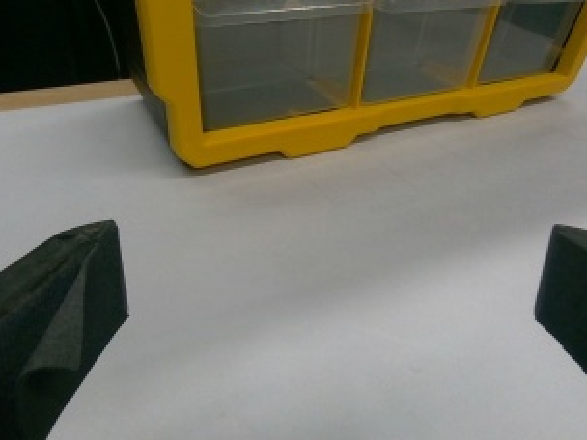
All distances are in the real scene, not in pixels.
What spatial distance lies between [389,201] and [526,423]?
0.468 feet

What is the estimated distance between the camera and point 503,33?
1.150ft

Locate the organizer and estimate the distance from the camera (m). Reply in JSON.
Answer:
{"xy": [265, 137], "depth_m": 0.279}

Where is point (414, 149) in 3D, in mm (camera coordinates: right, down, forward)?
(93, -54, 323)

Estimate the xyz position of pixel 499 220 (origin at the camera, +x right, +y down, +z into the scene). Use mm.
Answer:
(125, 1, 255)

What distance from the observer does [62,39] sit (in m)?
1.490

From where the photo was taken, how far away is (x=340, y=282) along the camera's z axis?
8.09 inches

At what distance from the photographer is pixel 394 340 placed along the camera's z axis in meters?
0.180

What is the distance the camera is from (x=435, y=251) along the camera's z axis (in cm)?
22.8

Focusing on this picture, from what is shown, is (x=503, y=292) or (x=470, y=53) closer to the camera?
(x=503, y=292)

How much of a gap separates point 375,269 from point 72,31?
1682 millimetres

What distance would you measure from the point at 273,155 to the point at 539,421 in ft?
0.716

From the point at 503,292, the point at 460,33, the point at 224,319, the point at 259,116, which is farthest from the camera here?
the point at 460,33

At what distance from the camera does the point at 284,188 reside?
0.270m

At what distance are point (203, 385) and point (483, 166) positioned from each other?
24.9 centimetres

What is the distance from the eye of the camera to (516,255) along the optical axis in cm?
22.9

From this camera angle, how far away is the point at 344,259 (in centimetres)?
21.8

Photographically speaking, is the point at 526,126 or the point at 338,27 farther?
the point at 526,126
